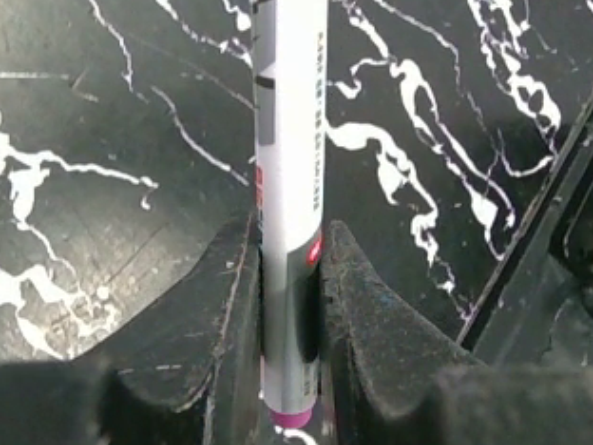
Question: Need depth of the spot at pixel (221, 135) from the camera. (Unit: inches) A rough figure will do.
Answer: approx. 12 inches

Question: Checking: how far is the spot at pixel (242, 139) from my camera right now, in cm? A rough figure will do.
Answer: approx. 30 centimeters

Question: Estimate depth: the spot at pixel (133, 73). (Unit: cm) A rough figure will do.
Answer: approx. 28 centimeters

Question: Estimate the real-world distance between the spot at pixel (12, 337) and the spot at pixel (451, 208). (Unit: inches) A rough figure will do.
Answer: approx. 8 inches

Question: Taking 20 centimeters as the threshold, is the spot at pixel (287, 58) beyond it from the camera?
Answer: nope

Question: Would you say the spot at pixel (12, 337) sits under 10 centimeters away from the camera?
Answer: nope

